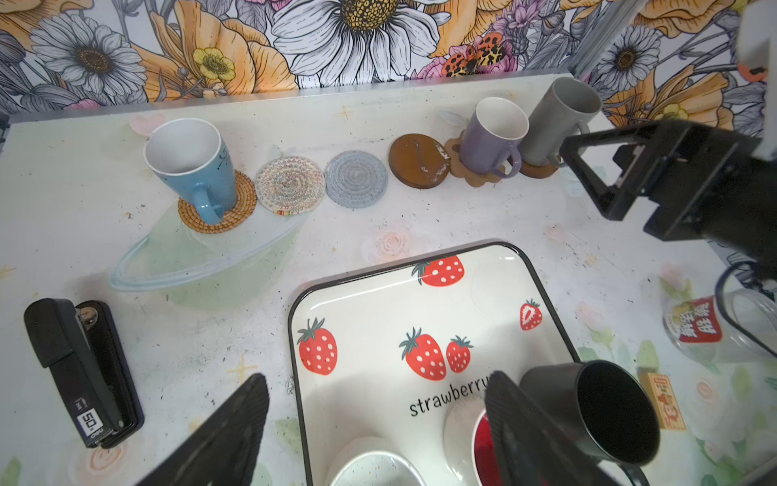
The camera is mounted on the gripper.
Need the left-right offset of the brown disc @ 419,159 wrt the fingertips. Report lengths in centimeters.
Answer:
Something like 7.8 cm to the right.
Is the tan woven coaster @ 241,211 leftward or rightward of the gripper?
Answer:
Going by the photo, left.
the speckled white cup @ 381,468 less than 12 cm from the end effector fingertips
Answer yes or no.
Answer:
no
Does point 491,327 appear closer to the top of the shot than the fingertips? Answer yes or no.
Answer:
Yes.
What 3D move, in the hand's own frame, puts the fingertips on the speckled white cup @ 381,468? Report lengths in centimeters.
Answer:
Move 0.5 cm to the right, 25.1 cm down and 9.4 cm forward.
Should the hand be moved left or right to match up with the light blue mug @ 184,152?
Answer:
Left.
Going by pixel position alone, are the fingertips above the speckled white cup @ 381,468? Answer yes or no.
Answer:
Yes.
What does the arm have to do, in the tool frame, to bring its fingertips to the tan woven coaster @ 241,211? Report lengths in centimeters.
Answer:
In the end effector's frame, the offset from the fingertips to the tan woven coaster @ 241,211 is 19.9 cm to the left, 6.6 cm down and 31.8 cm forward.
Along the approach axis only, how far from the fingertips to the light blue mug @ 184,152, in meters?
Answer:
Estimated 0.303 m.
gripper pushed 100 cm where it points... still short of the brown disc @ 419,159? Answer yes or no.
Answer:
no
